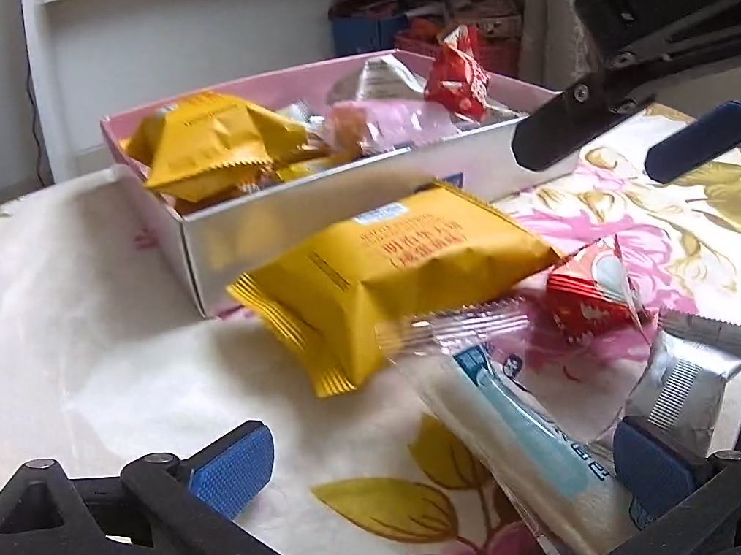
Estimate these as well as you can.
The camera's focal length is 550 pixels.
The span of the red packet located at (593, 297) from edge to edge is 0.031 metres.
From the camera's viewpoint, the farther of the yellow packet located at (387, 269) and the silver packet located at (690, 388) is the yellow packet.
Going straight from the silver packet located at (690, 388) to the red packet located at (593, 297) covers 0.054 metres.
